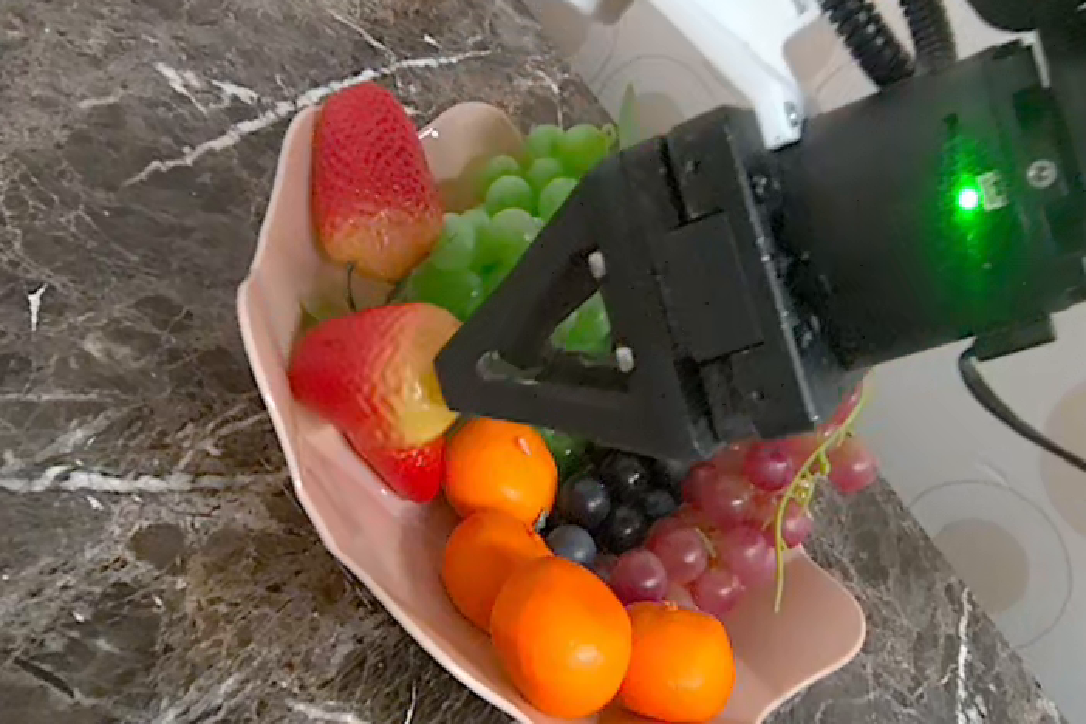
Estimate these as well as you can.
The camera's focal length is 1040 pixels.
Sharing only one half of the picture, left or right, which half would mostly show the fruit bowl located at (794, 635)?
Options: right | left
right
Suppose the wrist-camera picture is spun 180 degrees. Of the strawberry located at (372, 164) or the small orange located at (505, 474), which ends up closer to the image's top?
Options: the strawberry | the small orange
the small orange
